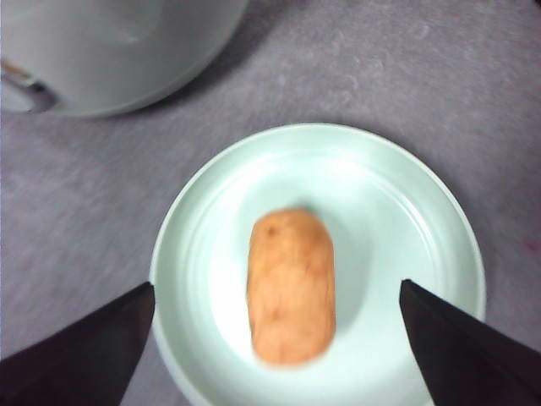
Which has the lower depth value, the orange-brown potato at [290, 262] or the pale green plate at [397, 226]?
The orange-brown potato.

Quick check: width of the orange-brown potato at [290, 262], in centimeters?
Roughly 4.7 cm.

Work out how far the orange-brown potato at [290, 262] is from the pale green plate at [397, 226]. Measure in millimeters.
Roughly 85 mm.

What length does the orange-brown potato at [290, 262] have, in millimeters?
Roughly 84 mm.

